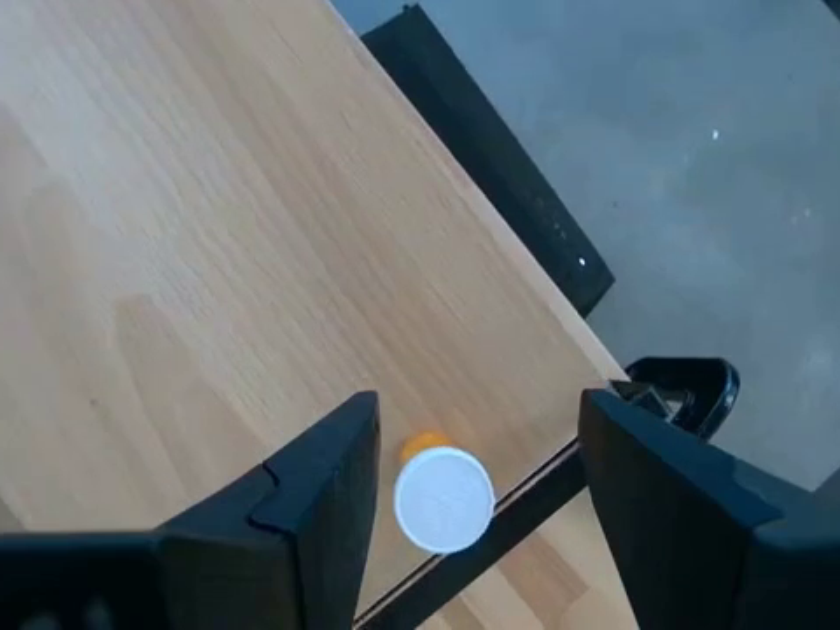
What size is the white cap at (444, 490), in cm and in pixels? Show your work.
True span ≈ 2.7 cm
Edge pixels: (444, 447), (444, 552)
Span in pixels = 552 − 447 = 105 px
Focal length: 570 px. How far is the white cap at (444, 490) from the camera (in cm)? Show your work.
Depth = focal length × true span / span in pixels = 570 × 2.7 / 105 = 14.7 cm
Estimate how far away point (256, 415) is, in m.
0.20
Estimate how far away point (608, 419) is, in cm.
9.2
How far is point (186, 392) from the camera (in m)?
0.20
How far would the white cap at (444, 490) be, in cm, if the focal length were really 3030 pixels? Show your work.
Depth = focal length × true span / span in pixels = 3030 × 2.7 / 105 = 77.9 cm
